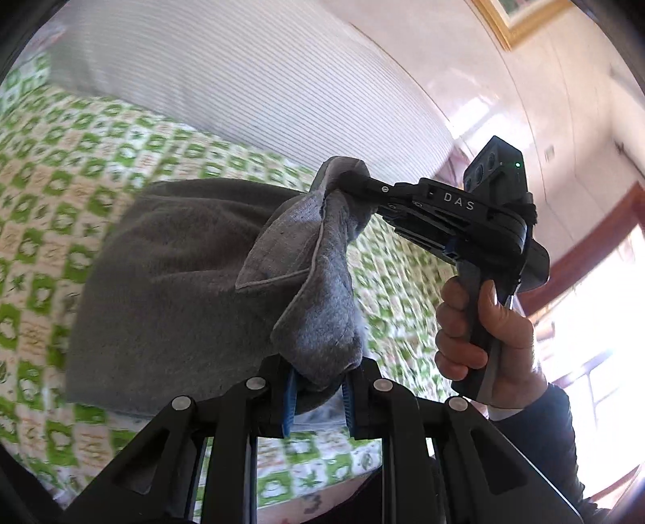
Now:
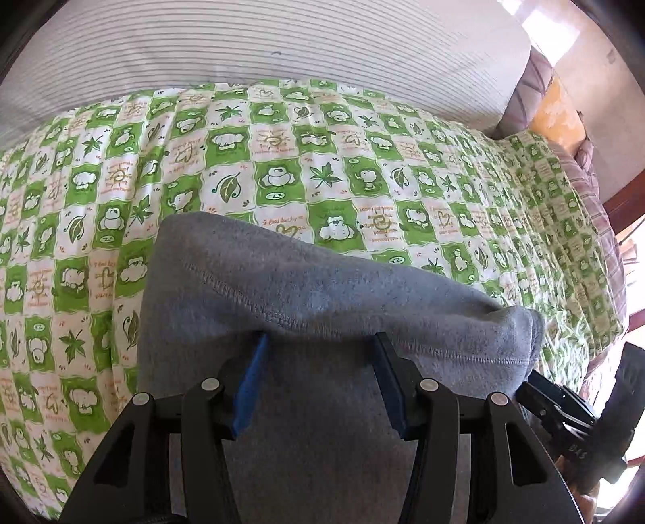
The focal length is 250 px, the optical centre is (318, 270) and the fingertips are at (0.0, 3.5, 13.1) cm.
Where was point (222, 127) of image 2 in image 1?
[211, 162]
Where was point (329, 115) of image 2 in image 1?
[270, 175]
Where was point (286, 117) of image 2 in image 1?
[246, 169]
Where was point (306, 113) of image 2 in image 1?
[258, 170]
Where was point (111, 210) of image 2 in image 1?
[139, 178]
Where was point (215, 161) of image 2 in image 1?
[203, 178]
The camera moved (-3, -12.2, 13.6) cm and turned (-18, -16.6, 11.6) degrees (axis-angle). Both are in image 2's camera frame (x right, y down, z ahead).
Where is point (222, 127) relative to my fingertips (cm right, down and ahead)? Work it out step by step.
Match in image 1: (211, 162)
Lens distortion: too large to triangulate
Estimated depth ≈ 18.4 cm
Right of the camera ≈ -8.6 cm
Down from the camera ≈ -12.7 cm
Offset = (right, down, depth) − fingertips = (-8.6, -12.7, 18.4) − (0.0, 3.5, 13.1) = (-8.6, -16.2, 5.3) cm
Between the fingers? no
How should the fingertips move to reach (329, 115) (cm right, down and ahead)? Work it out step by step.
Match in image 1: (270, 175)
Lens distortion: too large to triangulate
Estimated depth ≈ 22.5 cm
Right of the camera ≈ 1.1 cm
Down from the camera ≈ -16.2 cm
Offset = (right, down, depth) − fingertips = (1.1, -16.2, 22.5) − (0.0, 3.5, 13.1) = (1.1, -19.7, 9.4) cm
Between the fingers? no
